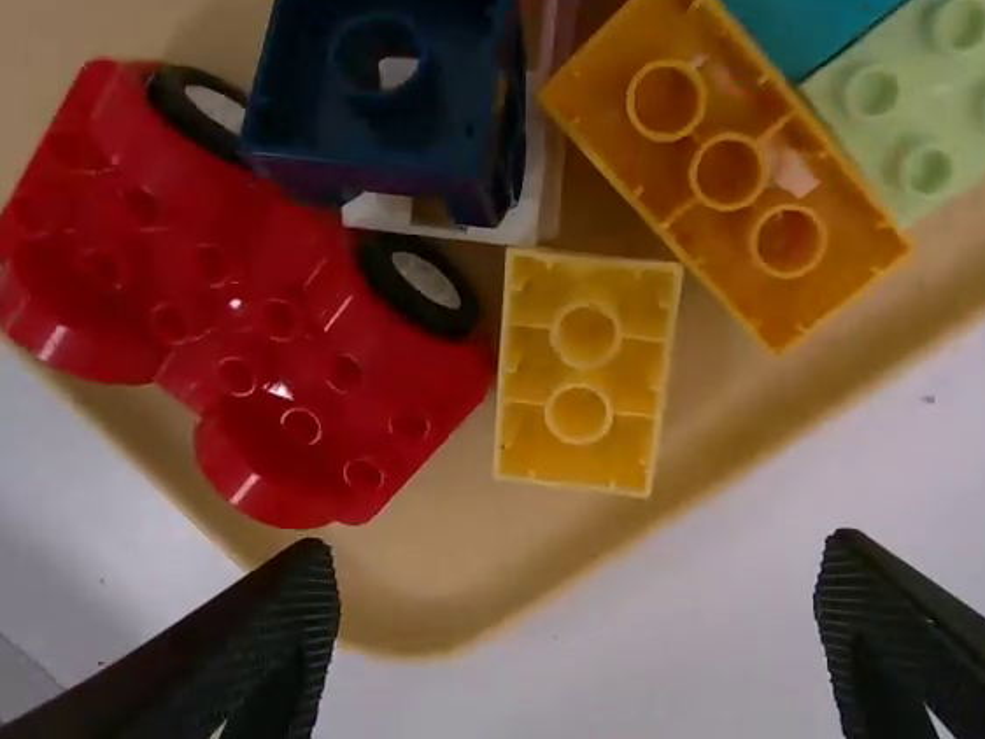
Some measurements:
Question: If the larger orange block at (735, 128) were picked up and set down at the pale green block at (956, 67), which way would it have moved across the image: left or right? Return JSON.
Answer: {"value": "right"}

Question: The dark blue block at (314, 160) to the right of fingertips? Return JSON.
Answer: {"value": false}

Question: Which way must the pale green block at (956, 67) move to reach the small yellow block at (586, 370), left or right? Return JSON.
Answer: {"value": "left"}

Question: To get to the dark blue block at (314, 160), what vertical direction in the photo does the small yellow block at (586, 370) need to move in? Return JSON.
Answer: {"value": "up"}

